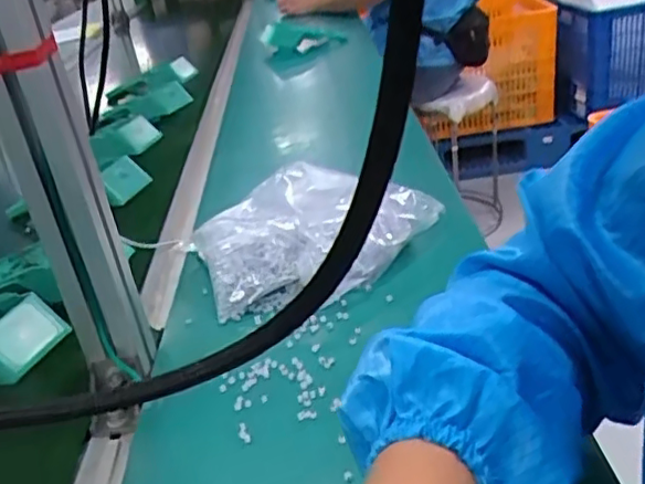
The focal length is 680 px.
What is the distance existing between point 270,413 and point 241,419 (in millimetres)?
20

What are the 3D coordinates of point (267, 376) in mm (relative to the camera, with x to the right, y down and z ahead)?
(-42, 102, 512)

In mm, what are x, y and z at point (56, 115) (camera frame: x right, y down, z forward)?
(-168, -80, 424)

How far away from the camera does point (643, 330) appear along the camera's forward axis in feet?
0.97

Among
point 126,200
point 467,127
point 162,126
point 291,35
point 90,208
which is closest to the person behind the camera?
point 90,208

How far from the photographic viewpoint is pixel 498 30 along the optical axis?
8.095 feet

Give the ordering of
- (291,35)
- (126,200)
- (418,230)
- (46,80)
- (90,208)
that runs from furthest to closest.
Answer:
(291,35), (126,200), (418,230), (90,208), (46,80)

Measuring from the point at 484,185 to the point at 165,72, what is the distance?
4.391ft

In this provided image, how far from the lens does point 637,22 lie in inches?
90.29

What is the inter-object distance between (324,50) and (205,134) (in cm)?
52.6

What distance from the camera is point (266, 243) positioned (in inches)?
24.63

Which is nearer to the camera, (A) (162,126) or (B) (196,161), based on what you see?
(B) (196,161)

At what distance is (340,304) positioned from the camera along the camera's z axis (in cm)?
58.4

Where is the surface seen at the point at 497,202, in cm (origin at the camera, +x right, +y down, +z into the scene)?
(57.0, -12.8, 221.3)

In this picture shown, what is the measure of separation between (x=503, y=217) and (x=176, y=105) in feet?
4.35

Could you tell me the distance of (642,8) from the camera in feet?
7.60

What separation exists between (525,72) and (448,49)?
0.63 metres

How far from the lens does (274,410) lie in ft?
1.57

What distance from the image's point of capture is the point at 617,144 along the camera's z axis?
343 mm

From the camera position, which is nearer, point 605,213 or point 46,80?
point 605,213

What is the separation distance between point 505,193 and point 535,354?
2.01 metres

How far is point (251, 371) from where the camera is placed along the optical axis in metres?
0.51

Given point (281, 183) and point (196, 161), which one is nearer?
point (281, 183)
